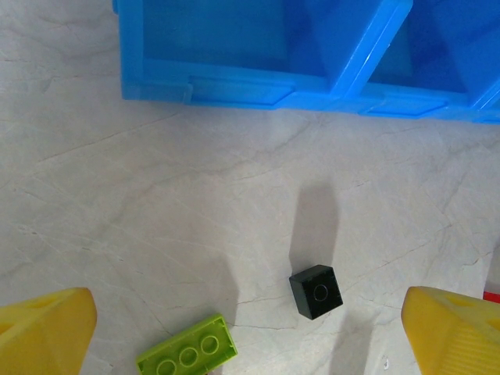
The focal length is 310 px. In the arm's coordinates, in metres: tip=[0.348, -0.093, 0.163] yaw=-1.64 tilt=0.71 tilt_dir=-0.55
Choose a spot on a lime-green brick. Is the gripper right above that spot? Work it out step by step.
Lime-green brick: pixel (187, 355)
Going straight down, the gripper lands at: (175, 266)
Error right in the picture ~ 0.009 m
Error up in the picture ~ -0.061 m
Picture right, in the arm's axes = (cos(yaw), sin(yaw)) = (cos(-1.64), sin(-1.64)) = (-0.069, -0.998)
Picture up, in the arm's axes = (-sin(yaw), cos(yaw)) = (0.998, -0.069)
Move = error right * picture right + error up * picture up = 0.009 * (-0.069, -0.998) + (-0.061) * (0.998, -0.069) = (-0.061, -0.005) m
New position = tip + move = (0.348, -0.093) + (-0.061, -0.005) = (0.287, -0.098) m
Distance to move = sqrt((-0.061)**2 + (-0.005)**2) = 0.061 m
Lined up (within 0.02 m)? 0.061 >= 0.02, so no
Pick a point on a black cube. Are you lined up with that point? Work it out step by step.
Black cube: pixel (316, 292)
Going straight down, the gripper lands at: (175, 266)
Error right in the picture ~ 0.106 m
Error up in the picture ~ -0.023 m
Picture right, in the arm's axes = (cos(yaw), sin(yaw)) = (cos(-1.64), sin(-1.64)) = (-0.069, -0.998)
Picture up, in the arm's axes = (-sin(yaw), cos(yaw)) = (0.998, -0.069)
Move = error right * picture right + error up * picture up = 0.106 * (-0.069, -0.998) + (-0.023) * (0.998, -0.069) = (-0.030, -0.104) m
New position = tip + move = (0.348, -0.093) + (-0.030, -0.104) = (0.318, -0.197) m
Distance to move = sqrt((-0.030)**2 + (-0.104)**2) = 0.108 m
Lined up (within 0.02 m)? 0.108 >= 0.02, so no
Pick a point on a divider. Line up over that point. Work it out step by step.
Divider: pixel (367, 43)
Going straight down, the gripper lands at: (175, 266)
Error right in the picture ~ 0.102 m
Error up in the picture ~ 0.140 m
Picture right, in the arm's axes = (cos(yaw), sin(yaw)) = (cos(-1.64), sin(-1.64)) = (-0.069, -0.998)
Picture up, in the arm's axes = (-sin(yaw), cos(yaw)) = (0.998, -0.069)
Move = error right * picture right + error up * picture up = 0.102 * (-0.069, -0.998) + 0.140 * (0.998, -0.069) = (0.133, -0.111) m
New position = tip + move = (0.348, -0.093) + (0.133, -0.111) = (0.481, -0.204) m
Distance to move = sqrt(0.133**2 + (-0.111)**2) = 0.173 m
Already lined up (within 0.02 m)? 0.173 >= 0.02, so no
